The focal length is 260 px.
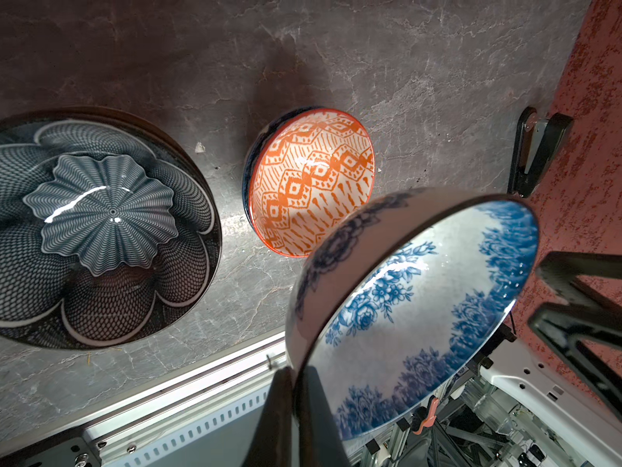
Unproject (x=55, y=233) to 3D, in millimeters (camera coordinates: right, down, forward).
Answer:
(-145, 0, 139)

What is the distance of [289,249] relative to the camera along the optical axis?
233 mm

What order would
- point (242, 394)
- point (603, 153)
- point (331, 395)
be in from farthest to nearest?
point (603, 153), point (242, 394), point (331, 395)

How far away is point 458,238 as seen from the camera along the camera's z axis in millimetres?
134

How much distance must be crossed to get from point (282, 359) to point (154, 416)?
0.172 m

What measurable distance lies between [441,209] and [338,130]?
159mm

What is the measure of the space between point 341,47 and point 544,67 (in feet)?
1.272

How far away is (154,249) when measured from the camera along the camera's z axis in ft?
0.556

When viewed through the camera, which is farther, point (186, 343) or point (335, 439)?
point (186, 343)

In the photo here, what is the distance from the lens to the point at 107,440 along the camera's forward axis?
276 millimetres

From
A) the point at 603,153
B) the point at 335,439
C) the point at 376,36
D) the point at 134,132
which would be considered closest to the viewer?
the point at 335,439

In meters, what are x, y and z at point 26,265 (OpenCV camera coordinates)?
(-0.148, 0.016, 0.127)

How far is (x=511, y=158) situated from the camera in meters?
0.493

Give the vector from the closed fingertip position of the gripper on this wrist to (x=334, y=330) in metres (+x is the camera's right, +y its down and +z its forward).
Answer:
(0.018, 0.002, 0.055)

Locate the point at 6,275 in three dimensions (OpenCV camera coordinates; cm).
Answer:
(-14.8, 1.9, 11.7)

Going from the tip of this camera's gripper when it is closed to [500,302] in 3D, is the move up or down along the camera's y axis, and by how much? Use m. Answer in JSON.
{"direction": "up", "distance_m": 0.018}

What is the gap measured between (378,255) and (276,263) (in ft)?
0.822

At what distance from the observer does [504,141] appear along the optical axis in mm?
461

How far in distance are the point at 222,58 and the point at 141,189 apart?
12.1 cm

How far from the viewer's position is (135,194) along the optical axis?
15.5 centimetres

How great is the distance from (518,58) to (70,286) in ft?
1.846

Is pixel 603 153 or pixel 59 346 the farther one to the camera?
pixel 603 153

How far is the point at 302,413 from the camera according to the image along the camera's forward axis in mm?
74

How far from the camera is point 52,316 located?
0.428 ft

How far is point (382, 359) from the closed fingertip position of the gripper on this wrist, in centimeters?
7.8

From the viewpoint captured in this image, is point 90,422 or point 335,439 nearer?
point 335,439

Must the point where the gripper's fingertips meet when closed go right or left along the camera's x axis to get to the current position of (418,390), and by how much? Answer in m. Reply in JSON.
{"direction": "right", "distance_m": 0.064}
